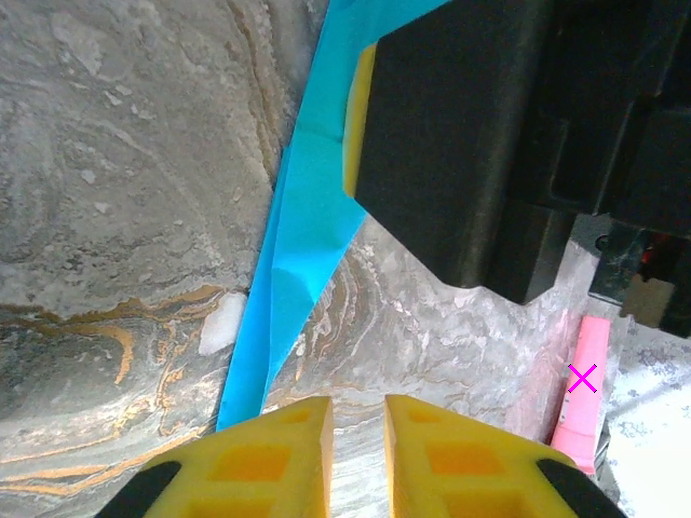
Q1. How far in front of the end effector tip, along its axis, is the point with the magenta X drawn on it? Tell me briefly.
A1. Still 22.1 cm.

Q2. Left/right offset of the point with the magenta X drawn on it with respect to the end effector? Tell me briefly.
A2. Roughly 19.9 cm to the right.

